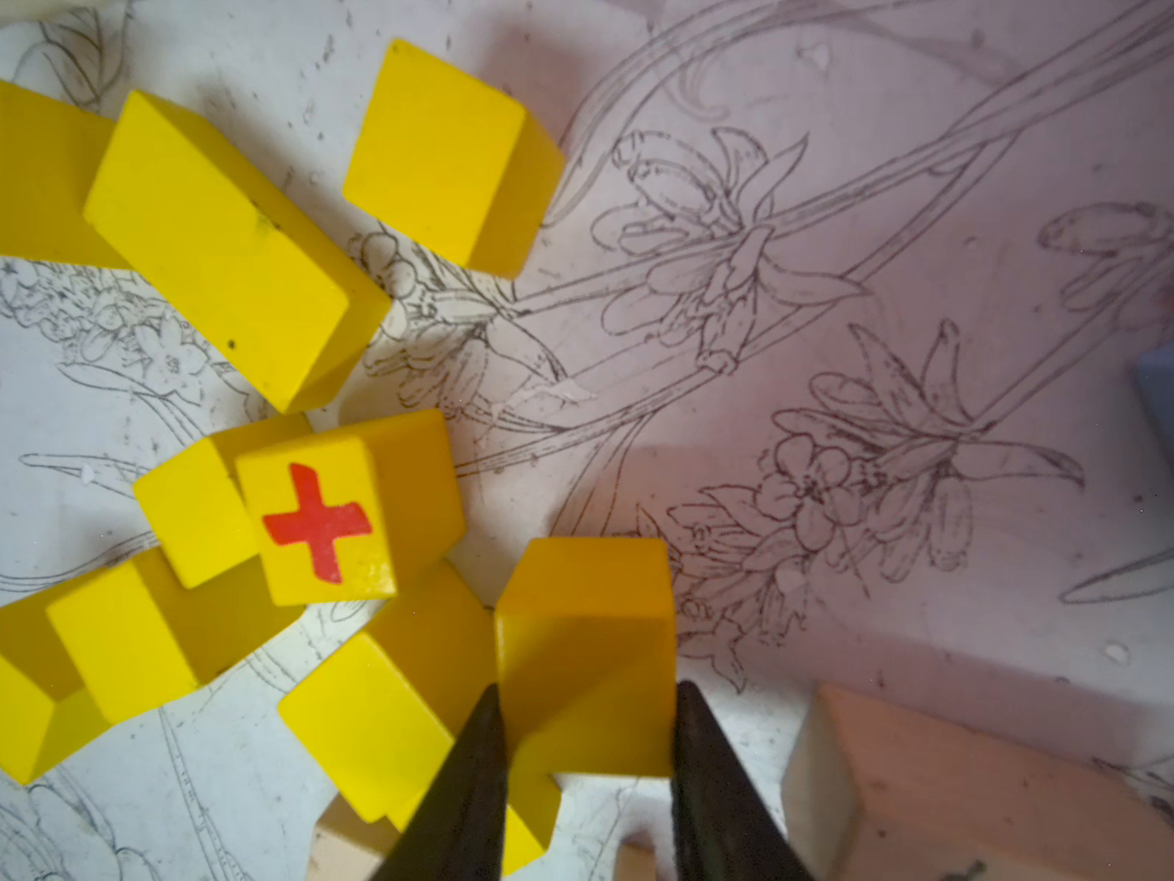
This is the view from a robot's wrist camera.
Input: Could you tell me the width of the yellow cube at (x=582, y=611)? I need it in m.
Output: I'd say 0.030 meters.
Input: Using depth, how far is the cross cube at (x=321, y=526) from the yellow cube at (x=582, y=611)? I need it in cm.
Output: About 5.0 centimeters, straight-line.
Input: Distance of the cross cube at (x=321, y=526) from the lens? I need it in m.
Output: 0.090 meters.
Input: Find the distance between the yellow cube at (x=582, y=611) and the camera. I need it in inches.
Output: Estimated at 3.2 inches.
